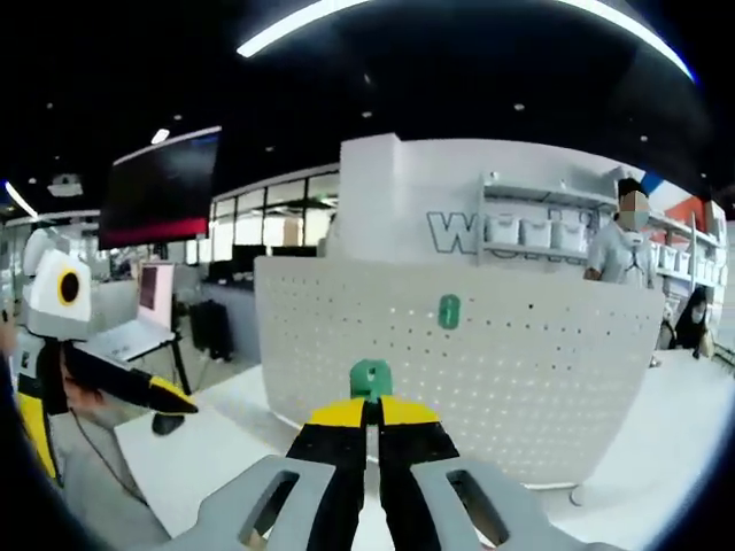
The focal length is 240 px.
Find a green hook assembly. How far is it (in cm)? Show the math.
Pixel: (370, 377)
Edges: (350, 381), (392, 381)
Size in the image = 392 - 350 = 42 px
True size: about 2.4 cm
Depth = focal length * true size / size in the image = 240 * 2.4 / 42 = 13.7 cm
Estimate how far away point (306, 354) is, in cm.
41.2
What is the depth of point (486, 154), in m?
2.303
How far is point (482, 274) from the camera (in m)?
0.274
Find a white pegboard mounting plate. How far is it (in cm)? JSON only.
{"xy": [517, 378], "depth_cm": 26.3}
